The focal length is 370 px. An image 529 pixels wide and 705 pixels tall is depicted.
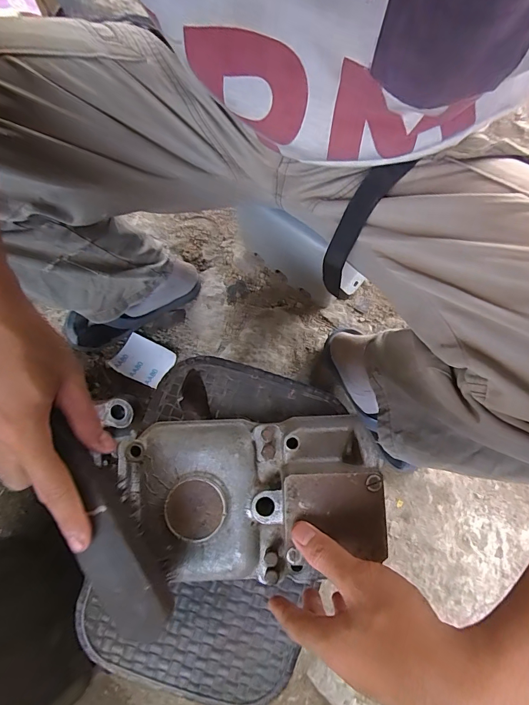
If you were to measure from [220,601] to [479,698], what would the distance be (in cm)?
22.7

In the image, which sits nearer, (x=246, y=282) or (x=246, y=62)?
(x=246, y=62)

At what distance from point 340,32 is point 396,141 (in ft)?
0.298

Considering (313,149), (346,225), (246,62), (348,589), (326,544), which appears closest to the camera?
(348,589)

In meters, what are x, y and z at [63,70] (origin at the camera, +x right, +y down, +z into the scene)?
(-0.160, -0.225, 0.314)

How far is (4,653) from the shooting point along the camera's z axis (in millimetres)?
400

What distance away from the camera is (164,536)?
0.959ft

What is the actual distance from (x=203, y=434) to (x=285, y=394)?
8.2cm

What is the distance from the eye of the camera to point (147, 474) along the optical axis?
1.001 feet

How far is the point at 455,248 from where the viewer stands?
286 mm

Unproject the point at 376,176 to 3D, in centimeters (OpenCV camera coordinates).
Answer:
(10.0, -15.6, 33.2)

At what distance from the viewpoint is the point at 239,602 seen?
12.38 inches

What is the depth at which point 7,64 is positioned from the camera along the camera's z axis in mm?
293

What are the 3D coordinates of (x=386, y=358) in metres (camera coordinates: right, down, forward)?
(0.145, 0.007, 0.436)

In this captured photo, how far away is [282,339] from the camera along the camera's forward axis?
656mm

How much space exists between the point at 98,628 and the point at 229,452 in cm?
18.5

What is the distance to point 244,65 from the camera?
0.892 feet

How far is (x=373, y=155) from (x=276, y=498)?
290 millimetres

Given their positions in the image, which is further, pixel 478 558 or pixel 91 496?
pixel 478 558

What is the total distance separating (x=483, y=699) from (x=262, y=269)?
635mm

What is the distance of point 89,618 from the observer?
312 mm

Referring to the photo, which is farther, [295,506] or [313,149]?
[313,149]

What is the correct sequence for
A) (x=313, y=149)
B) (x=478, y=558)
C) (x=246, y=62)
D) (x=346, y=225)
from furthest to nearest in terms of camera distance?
(x=478, y=558) > (x=346, y=225) > (x=313, y=149) > (x=246, y=62)
